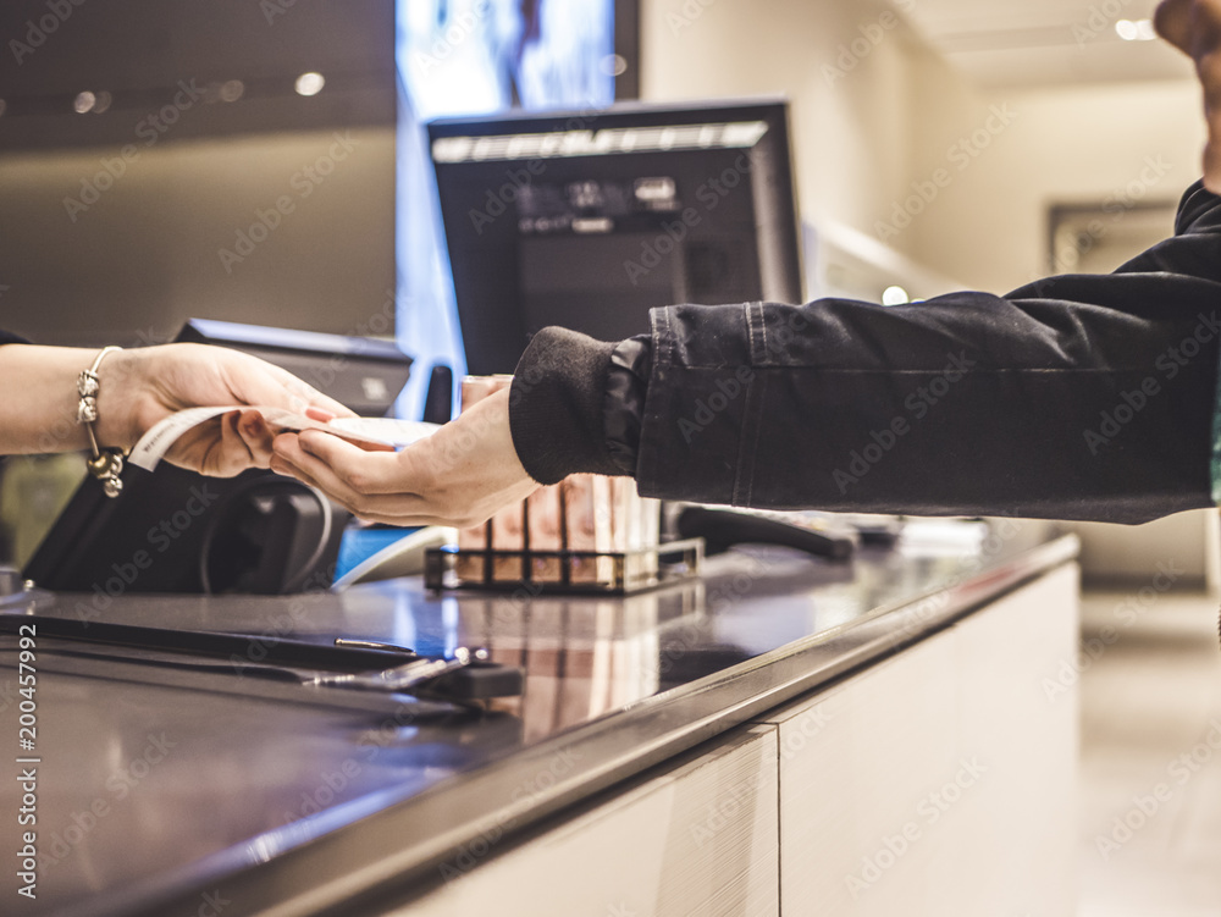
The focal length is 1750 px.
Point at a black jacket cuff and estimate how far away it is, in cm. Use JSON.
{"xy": [562, 407], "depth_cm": 95.6}
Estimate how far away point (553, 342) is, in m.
0.966
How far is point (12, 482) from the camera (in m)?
1.506
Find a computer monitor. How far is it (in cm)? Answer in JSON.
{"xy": [612, 216], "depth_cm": 156.1}
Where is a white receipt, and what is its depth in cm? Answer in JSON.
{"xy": [278, 425], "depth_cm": 106.3}
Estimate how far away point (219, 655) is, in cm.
93.2
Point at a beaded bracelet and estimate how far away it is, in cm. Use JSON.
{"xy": [88, 419], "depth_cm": 111.3}
